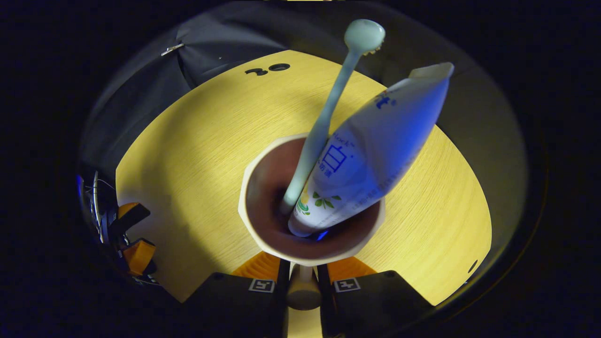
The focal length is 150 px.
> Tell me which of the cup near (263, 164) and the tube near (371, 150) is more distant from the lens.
The cup.
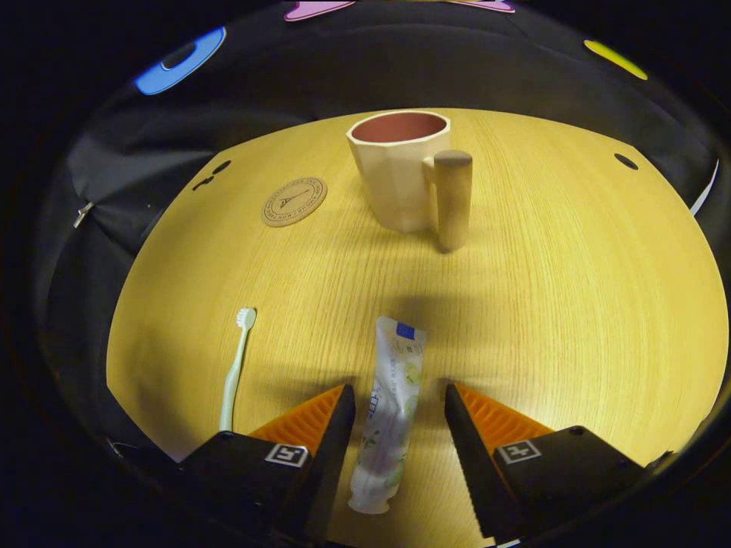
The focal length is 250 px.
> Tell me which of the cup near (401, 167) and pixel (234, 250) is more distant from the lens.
Pixel (234, 250).
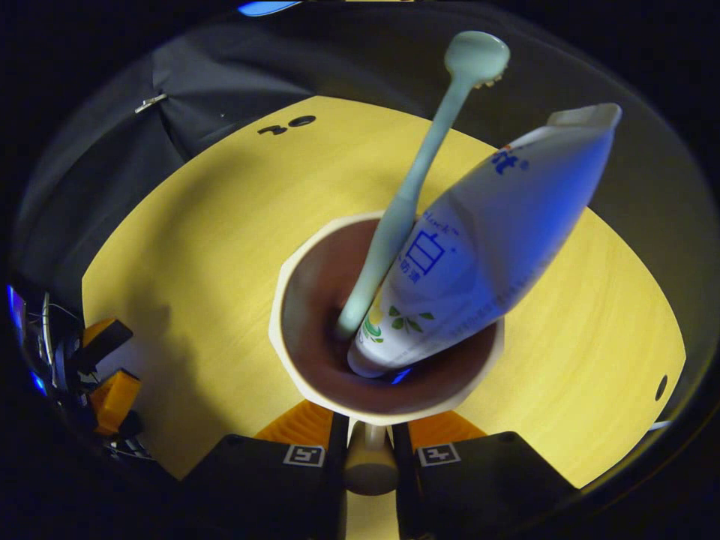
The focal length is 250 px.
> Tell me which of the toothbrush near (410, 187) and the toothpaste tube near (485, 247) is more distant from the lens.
The toothbrush.
